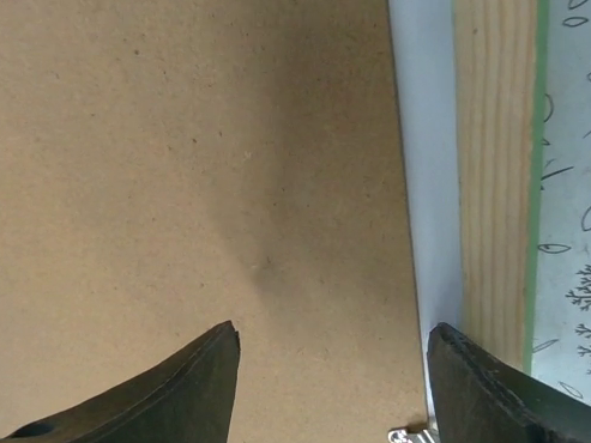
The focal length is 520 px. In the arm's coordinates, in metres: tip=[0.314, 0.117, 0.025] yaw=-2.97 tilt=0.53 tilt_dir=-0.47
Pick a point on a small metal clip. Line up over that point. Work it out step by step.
Small metal clip: pixel (416, 436)
Going straight down, the gripper lands at: (349, 311)
Gap right in the picture ~ 0.025 m
Gap up in the picture ~ -0.046 m
Picture right, in the arm's axes = (cos(yaw), sin(yaw)) = (cos(-2.97), sin(-2.97)) = (-0.985, -0.171)
Picture up, in the arm's axes = (-sin(yaw), cos(yaw)) = (0.171, -0.985)
Move = gap right * picture right + gap up * picture up = 0.025 * (-0.985, -0.171) + (-0.046) * (0.171, -0.985) = (-0.032, 0.041) m
New position = tip + move = (0.314, 0.117) + (-0.032, 0.041) = (0.282, 0.158) m
Length of the move = sqrt((-0.032)**2 + 0.041**2) = 0.052 m
Lined up before the move (within 0.02 m)? 0.052 >= 0.02, so no
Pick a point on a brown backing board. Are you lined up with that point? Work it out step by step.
Brown backing board: pixel (112, 176)
Going straight down, the gripper lands at: (349, 311)
Gap right in the picture ~ -0.081 m
Gap up in the picture ~ 0.033 m
Picture right, in the arm's axes = (cos(yaw), sin(yaw)) = (cos(-2.97), sin(-2.97)) = (-0.985, -0.171)
Picture up, in the arm's axes = (-sin(yaw), cos(yaw)) = (0.171, -0.985)
Move = gap right * picture right + gap up * picture up = -0.081 * (-0.985, -0.171) + 0.033 * (0.171, -0.985) = (0.085, -0.019) m
New position = tip + move = (0.314, 0.117) + (0.085, -0.019) = (0.399, 0.098) m
Length of the move = sqrt(0.085**2 + (-0.019)**2) = 0.087 m
Lined up (within 0.02 m)? 0.087 >= 0.02, so no
